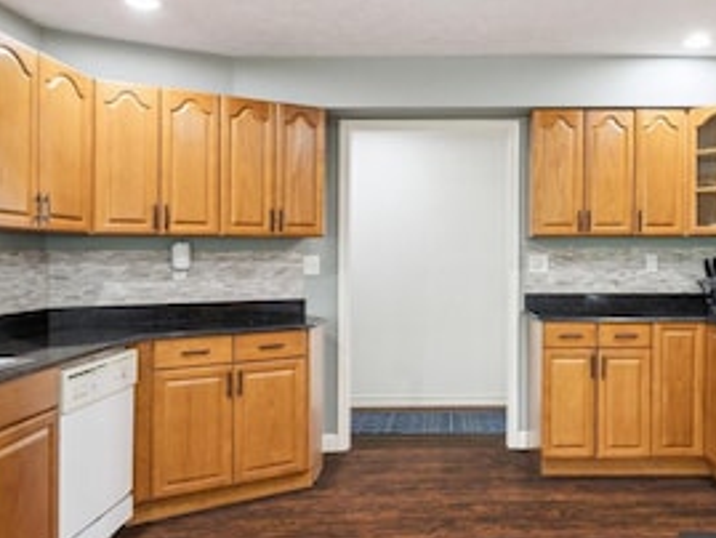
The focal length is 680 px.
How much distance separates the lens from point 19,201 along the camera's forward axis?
3062 millimetres

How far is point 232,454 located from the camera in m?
3.58

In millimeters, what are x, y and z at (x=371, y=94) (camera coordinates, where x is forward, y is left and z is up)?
(4176, -109, 1059)

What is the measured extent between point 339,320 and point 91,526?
1896 millimetres

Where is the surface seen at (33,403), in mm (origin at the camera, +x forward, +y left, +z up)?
(2531, 1094, -463)

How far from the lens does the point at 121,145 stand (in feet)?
12.0

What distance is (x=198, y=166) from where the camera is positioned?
3.84 meters

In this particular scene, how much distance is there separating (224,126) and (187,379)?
4.55 ft

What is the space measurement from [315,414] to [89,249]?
1.56 metres

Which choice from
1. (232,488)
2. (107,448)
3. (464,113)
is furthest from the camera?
(464,113)

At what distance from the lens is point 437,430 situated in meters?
5.02

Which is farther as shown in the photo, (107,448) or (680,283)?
(680,283)

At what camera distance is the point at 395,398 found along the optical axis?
589 centimetres

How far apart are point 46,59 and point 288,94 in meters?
1.38

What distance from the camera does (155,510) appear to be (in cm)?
344

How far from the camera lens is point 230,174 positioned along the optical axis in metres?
3.92

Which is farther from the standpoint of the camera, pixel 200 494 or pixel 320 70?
pixel 320 70

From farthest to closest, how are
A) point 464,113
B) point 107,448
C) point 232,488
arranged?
point 464,113 > point 232,488 > point 107,448

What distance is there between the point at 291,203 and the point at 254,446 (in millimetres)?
1374

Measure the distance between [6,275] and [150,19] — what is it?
4.77 ft

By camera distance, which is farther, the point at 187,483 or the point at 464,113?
the point at 464,113

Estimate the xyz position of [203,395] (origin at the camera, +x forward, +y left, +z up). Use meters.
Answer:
(3.52, 0.73, -0.62)

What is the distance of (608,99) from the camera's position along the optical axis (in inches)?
159
